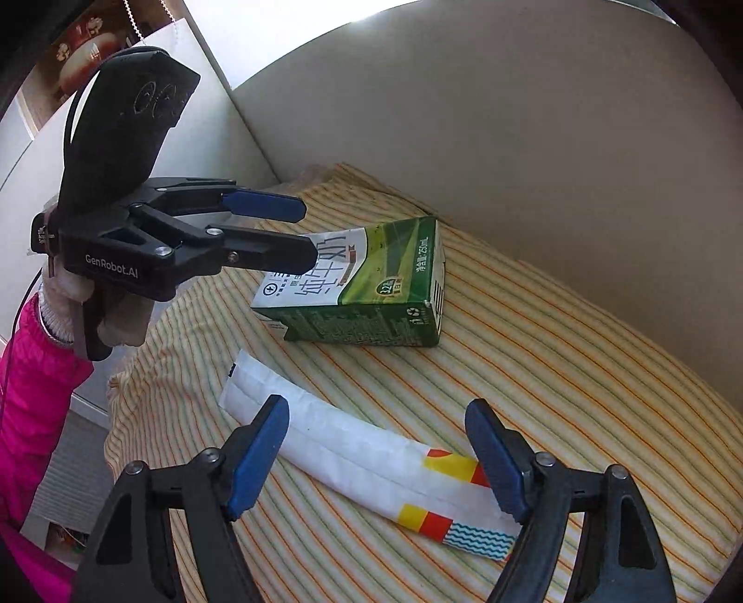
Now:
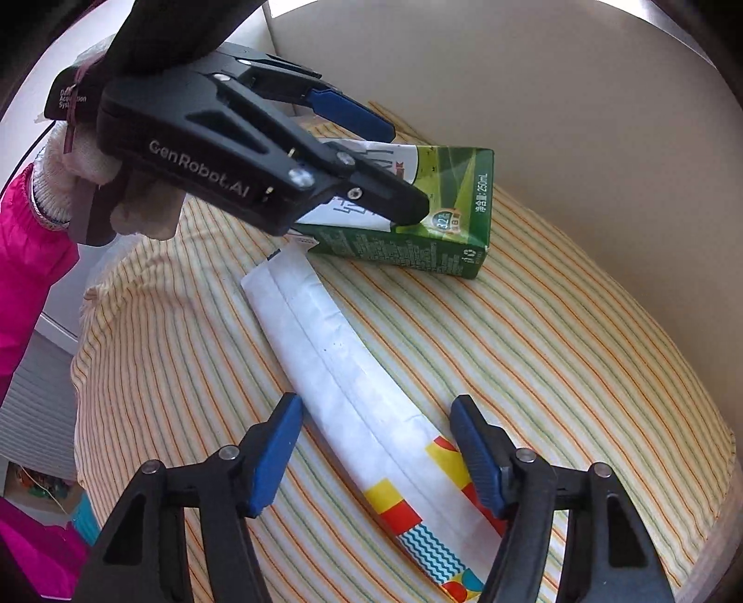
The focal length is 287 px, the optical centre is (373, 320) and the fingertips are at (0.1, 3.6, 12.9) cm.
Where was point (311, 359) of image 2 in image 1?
[293, 435]
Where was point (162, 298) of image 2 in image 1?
[173, 390]
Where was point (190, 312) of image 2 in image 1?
[196, 404]
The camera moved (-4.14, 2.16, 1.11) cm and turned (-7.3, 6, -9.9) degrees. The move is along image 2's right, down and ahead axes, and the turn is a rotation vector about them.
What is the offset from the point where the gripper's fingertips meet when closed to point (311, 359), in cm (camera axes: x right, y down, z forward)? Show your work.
Same point in image 1: (293, 435)
Lens distortion: too large to triangulate
Depth by eye ≈ 13.0 cm
Right of the camera = (x - centre x) × depth / focal length = (311 - 373) × 13.0 / 287 = -2.8 cm
Down from the camera = (y - centre y) × depth / focal length = (359 - 320) × 13.0 / 287 = 1.8 cm
Offset = (right, down, depth) - fingertips = (-2.8, 1.8, 13.0) - (0.1, 3.6, 12.9) = (-2.9, -1.8, 0.1) cm
Between the fingers? maybe
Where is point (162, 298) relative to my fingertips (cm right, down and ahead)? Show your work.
Same point in image 1: (173, 390)
Lens distortion: too large to triangulate
Depth by eye ≈ 17.8 cm
Right of the camera ≈ -16.4 cm
Down from the camera ≈ -1.7 cm
Offset = (right, down, depth) - fingertips = (-16.4, -1.7, 17.8) - (0.1, 3.6, 12.9) = (-16.5, -5.3, 4.9) cm
Between the fingers? no
